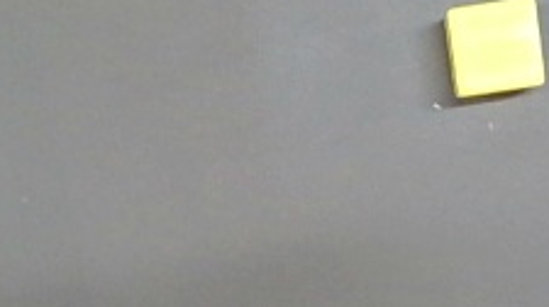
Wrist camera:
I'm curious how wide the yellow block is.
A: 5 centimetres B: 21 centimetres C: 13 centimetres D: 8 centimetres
A

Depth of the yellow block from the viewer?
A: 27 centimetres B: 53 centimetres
B

